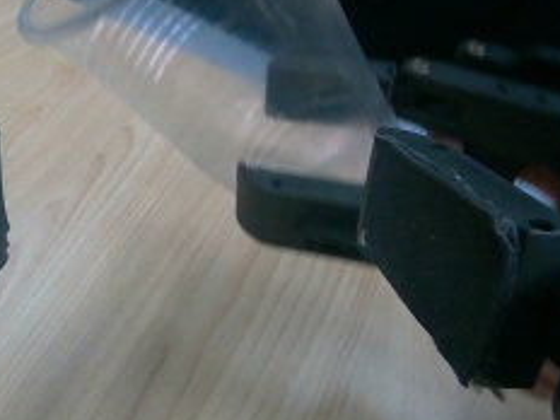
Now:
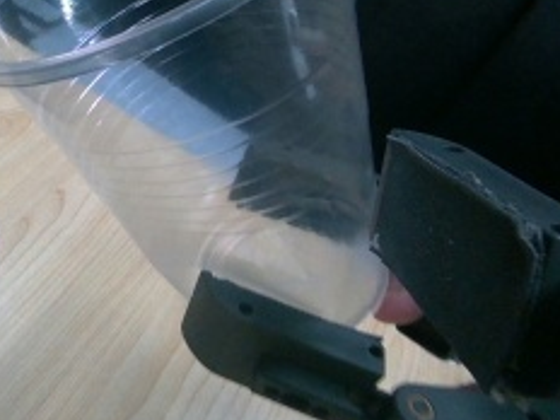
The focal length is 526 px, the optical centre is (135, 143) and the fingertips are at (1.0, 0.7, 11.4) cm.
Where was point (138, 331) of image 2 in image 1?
[221, 242]
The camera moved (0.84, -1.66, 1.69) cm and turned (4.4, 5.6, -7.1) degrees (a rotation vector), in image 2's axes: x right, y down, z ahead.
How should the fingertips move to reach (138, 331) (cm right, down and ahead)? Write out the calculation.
In image 1: (221, 242)
Lens distortion: small
Without the rotation = (221, 242) rotated by (-4.4, -5.6, 7.1) degrees = (155, 290)
Shift in y = 290 − 331 = -41 px
Pixels from centre = 290 − 143 = 147 px
Depth = (focal length × move down − pixels from centre × move ahead) / shift = (526 × (-1.66) − 147 × 1.69) / (-41) = (-873.16 − 248.43) / (-41) = -1121.59 / (-41) = 27.4 cm
Right of the camera = (x − centre x) × depth / focal length = (138 − 135) × 27.4 / 526 = 0.2 cm
Down from the camera = (y − centre y) × depth / focal length = (331 − 143) × 27.4 / 526 = 9.8 cm
Offset = (right, down, depth) − fingertips = (0.2, 9.8, 27.4) − (1.0, 0.7, 11.4) = (-0.8, 9.1, 16.0) cm
Between the fingers? no
